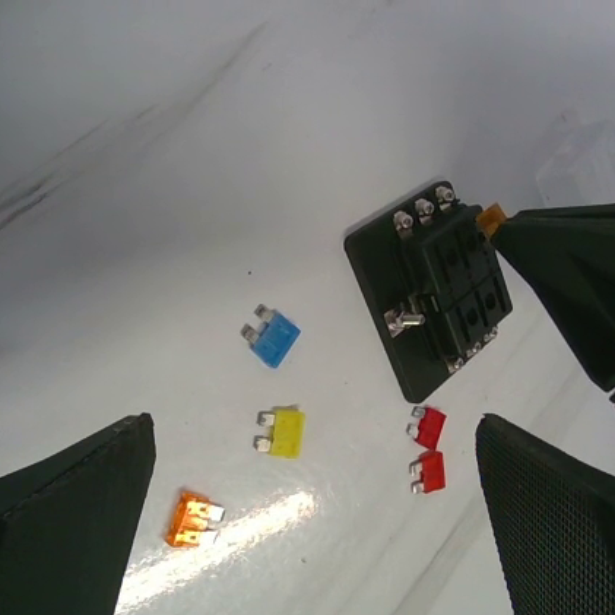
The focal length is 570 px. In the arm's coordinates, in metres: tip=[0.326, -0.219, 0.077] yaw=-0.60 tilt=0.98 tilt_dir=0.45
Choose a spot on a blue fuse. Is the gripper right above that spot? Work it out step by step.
Blue fuse: at (273, 339)
Spot straight below the gripper: (181, 391)
Gap right in the image ≈ 0.038 m
Gap up in the image ≈ 0.017 m
Image right, in the arm's axes = (cos(yaw), sin(yaw)) = (cos(-0.60), sin(-0.60)) = (0.825, -0.565)
Image up, in the arm's axes = (-sin(yaw), cos(yaw)) = (0.565, 0.825)
Move = gap right × image right + gap up × image up = 0.038 × (0.825, -0.565) + 0.017 × (0.565, 0.825) = (0.041, -0.007) m
New position = tip + move = (0.326, -0.219) + (0.041, -0.007) = (0.367, -0.226) m
Distance to move = √(0.041² + (-0.007)²) = 0.042 m
Lined up (within 0.02 m)? 0.042 ≥ 0.02, so no
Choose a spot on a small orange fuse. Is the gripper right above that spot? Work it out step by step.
Small orange fuse: at (195, 514)
Spot straight below the gripper: (181, 391)
Gap right in the image ≈ 0.004 m
Gap up in the image ≈ -0.046 m
Image right, in the arm's axes = (cos(yaw), sin(yaw)) = (cos(-0.60), sin(-0.60)) = (0.825, -0.565)
Image up, in the arm's axes = (-sin(yaw), cos(yaw)) = (0.565, 0.825)
Move = gap right × image right + gap up × image up = 0.004 × (0.825, -0.565) + (-0.046) × (0.565, 0.825) = (-0.023, -0.040) m
New position = tip + move = (0.326, -0.219) + (-0.023, -0.040) = (0.303, -0.259) m
Distance to move = √((-0.023)² + (-0.040)²) = 0.046 m
Lined up (within 0.02 m)? 0.046 ≥ 0.02, so no
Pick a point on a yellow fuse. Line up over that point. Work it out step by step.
Yellow fuse: at (287, 422)
Spot straight below the gripper: (181, 391)
Gap right in the image ≈ 0.043 m
Gap up in the image ≈ -0.017 m
Image right, in the arm's axes = (cos(yaw), sin(yaw)) = (cos(-0.60), sin(-0.60)) = (0.825, -0.565)
Image up, in the arm's axes = (-sin(yaw), cos(yaw)) = (0.565, 0.825)
Move = gap right × image right + gap up × image up = 0.043 × (0.825, -0.565) + (-0.017) × (0.565, 0.825) = (0.026, -0.038) m
New position = tip + move = (0.326, -0.219) + (0.026, -0.038) = (0.352, -0.257) m
Distance to move = √(0.026² + (-0.038)²) = 0.046 m
Lined up already (within 0.02 m)? 0.046 ≥ 0.02, so no
